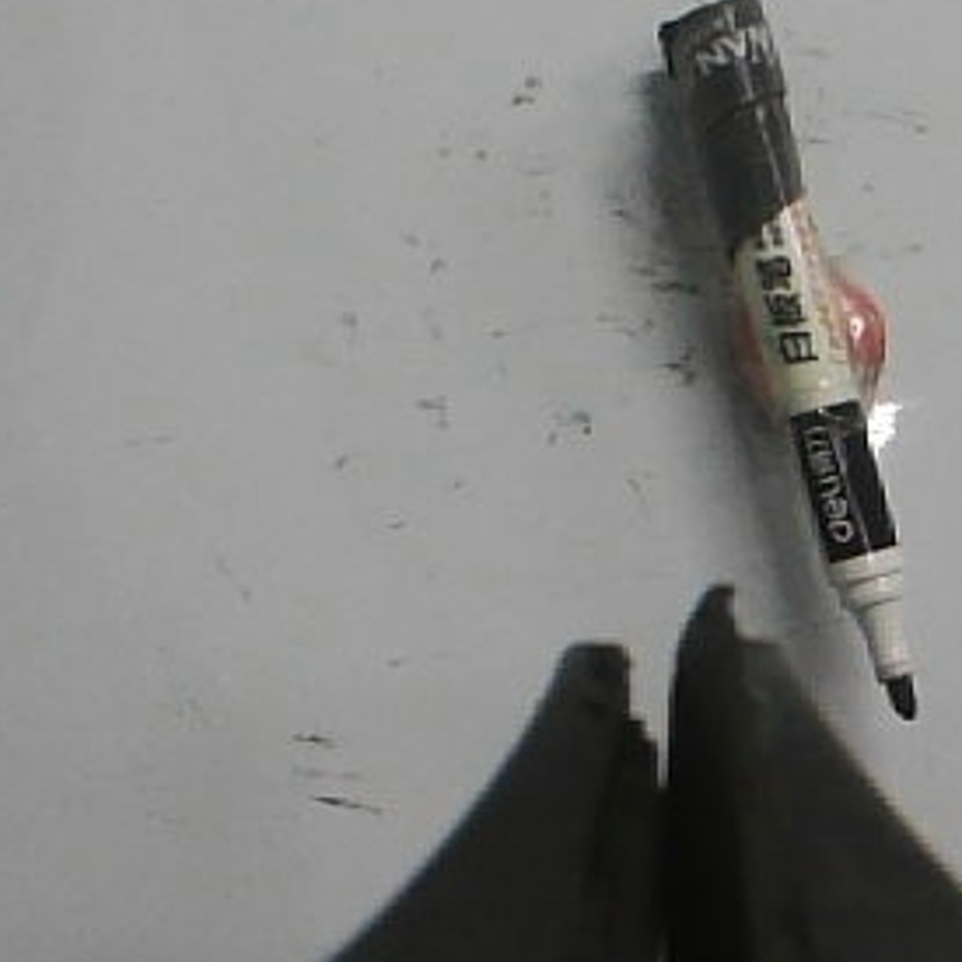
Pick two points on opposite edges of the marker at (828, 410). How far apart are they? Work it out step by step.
True span ≈ 13.7 cm
Opposite edges: (706, 9), (916, 694)
Span in pixels = √((916 − 706)² + (694 − 9)²) = 716 px
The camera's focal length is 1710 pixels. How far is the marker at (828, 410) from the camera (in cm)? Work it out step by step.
Distance = focal length × true span / span in pixels = 1710 × 13.7 / 716 = 32.7 cm
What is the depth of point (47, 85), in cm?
35.2
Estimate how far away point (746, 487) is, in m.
0.343
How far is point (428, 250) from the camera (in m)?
0.349
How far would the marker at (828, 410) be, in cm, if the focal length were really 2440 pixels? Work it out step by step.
Distance = focal length × true span / span in pixels = 2440 × 13.7 / 716 = 46.7 cm
